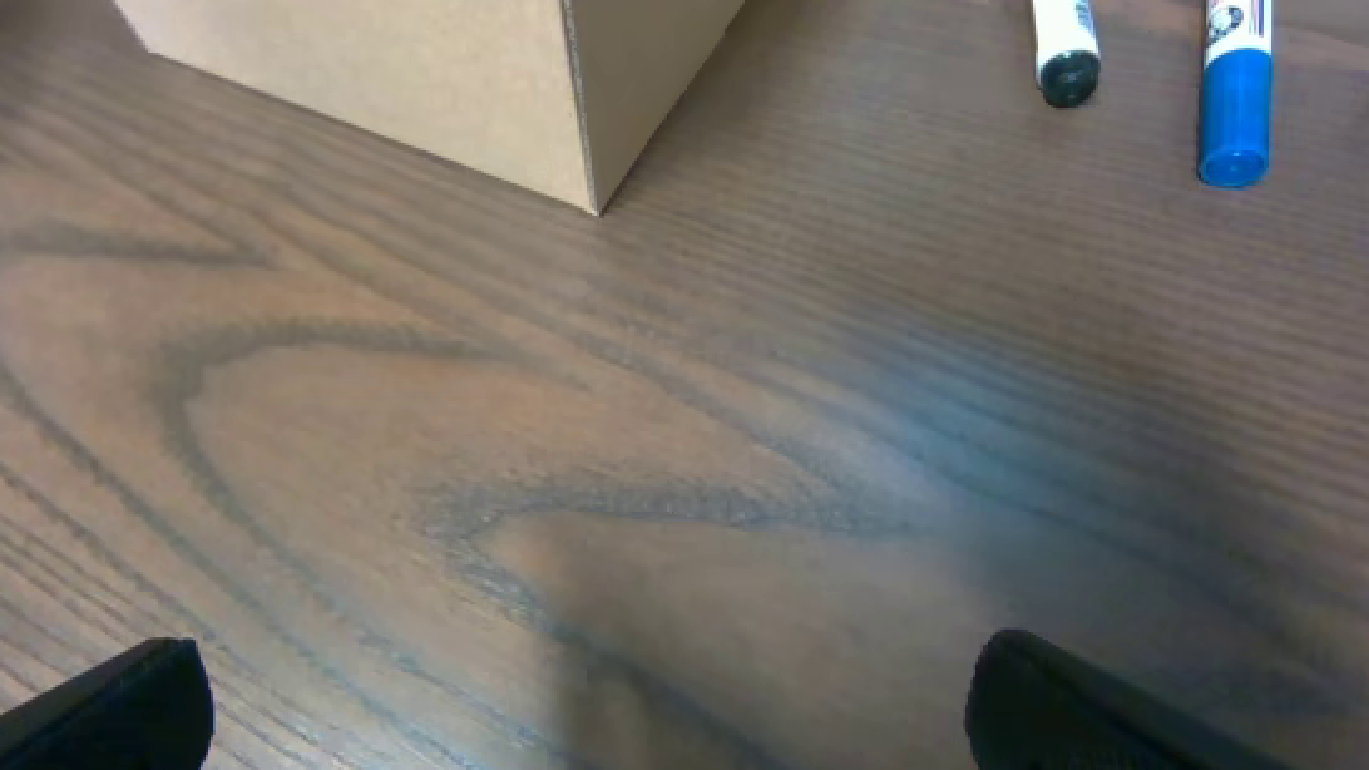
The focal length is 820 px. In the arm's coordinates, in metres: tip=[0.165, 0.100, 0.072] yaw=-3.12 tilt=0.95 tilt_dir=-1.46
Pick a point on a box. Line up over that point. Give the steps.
Box: at (512, 58)
Spot straight below the gripper: (629, 767)
Error right in the picture ~ -0.021 m
Error up in the picture ~ 0.152 m
Picture right, in the arm's axes = (cos(yaw), sin(yaw)) = (cos(-3.12), sin(-3.12)) = (-1.000, -0.022)
Picture up, in the arm's axes = (-sin(yaw), cos(yaw)) = (0.022, -1.000)
Move = error right * picture right + error up * picture up = -0.021 * (-1.000, -0.022) + 0.152 * (0.022, -1.000) = (0.024, -0.152) m
New position = tip + move = (0.165, 0.100) + (0.024, -0.152) = (0.189, -0.052) m
Distance to move = sqrt(0.024**2 + (-0.152)**2) = 0.154 m
Lined up before the move (within 0.02 m)? 0.154 >= 0.02, so no
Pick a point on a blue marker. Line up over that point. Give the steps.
Blue marker: at (1234, 91)
Spot straight below the gripper: (629, 767)
Error right in the picture ~ 0.170 m
Error up in the picture ~ 0.165 m
Picture right, in the arm's axes = (cos(yaw), sin(yaw)) = (cos(-3.12), sin(-3.12)) = (-1.000, -0.022)
Picture up, in the arm's axes = (-sin(yaw), cos(yaw)) = (0.022, -1.000)
Move = error right * picture right + error up * picture up = 0.170 * (-1.000, -0.022) + 0.165 * (0.022, -1.000) = (-0.166, -0.169) m
New position = tip + move = (0.165, 0.100) + (-0.166, -0.169) = (-0.001, -0.069) m
Distance to move = sqrt((-0.166)**2 + (-0.169)**2) = 0.237 m
Lined up before the move (within 0.02 m)? 0.237 >= 0.02, so no
